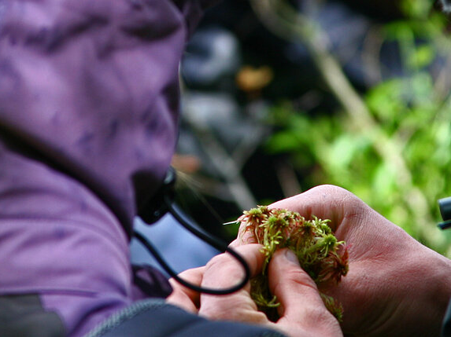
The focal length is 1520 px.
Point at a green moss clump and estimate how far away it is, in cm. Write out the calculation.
Pixel: (302, 246)
Edge pixels: (242, 213), (340, 308)
Apparent size = √((340 - 242)² + (308 - 213)²) = 136 px
True size ≈ 7.5 cm
Depth = focal length · true size / apparent size = 1520 · 7.5 / 136 = 83.8 cm
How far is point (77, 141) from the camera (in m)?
0.790
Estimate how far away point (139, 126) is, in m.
0.818
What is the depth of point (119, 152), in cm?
80.9
